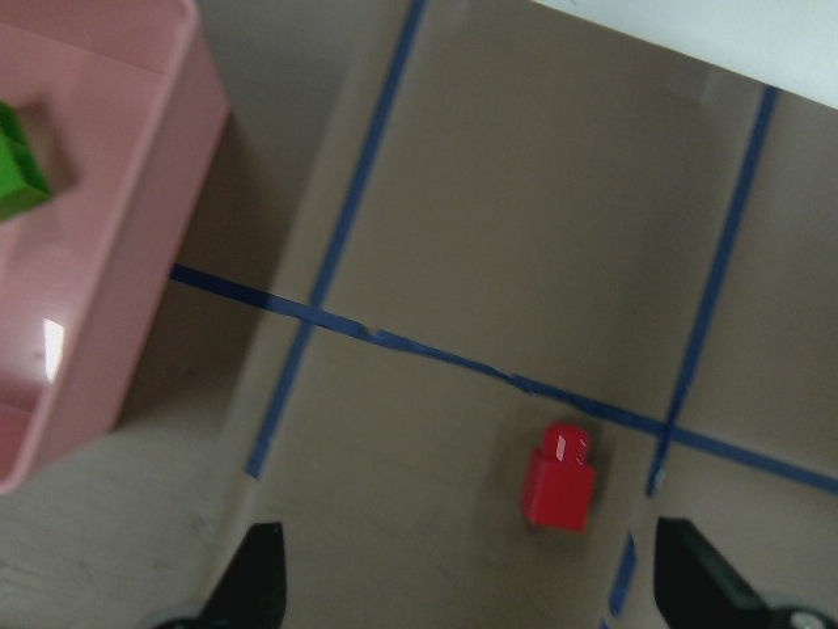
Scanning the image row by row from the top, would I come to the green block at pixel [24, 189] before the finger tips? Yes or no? yes
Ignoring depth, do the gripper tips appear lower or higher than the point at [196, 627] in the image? higher
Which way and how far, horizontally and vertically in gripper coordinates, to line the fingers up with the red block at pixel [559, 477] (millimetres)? right by 67 millimetres and down by 54 millimetres
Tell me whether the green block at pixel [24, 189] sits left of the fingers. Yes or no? yes
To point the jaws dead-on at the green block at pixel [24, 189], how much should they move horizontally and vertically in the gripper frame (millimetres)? left by 238 millimetres and up by 112 millimetres
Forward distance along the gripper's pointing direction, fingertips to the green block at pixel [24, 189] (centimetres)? 19.4 centimetres
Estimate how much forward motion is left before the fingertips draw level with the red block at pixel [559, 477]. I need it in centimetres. 18.7 centimetres
